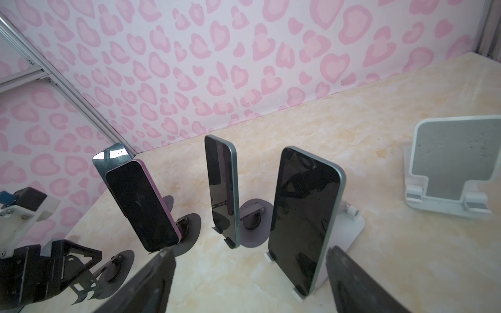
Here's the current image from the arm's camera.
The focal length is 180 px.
Question: If the photo were rotated a quarter turn clockwise, would the purple-edged phone end up nearer the top or bottom?
Answer: top

Question: In which direction, left or right, would the purple-edged phone travel across the frame if it were brought toward the middle?
Answer: right

